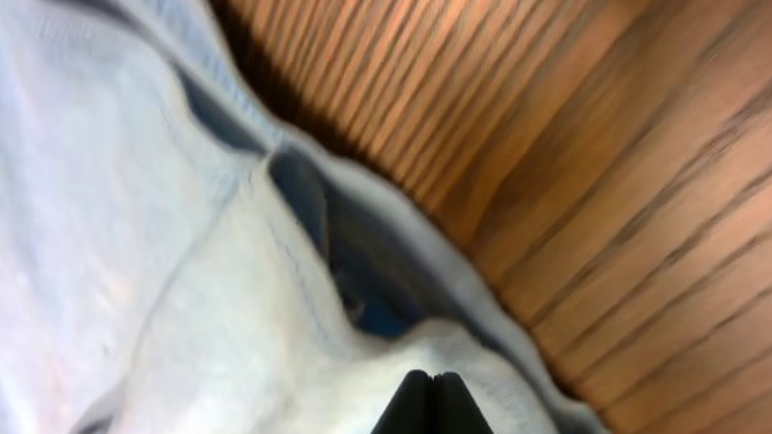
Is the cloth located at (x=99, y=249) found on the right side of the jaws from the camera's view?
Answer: no
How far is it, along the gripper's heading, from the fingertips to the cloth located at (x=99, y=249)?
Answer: about 1.9 inches
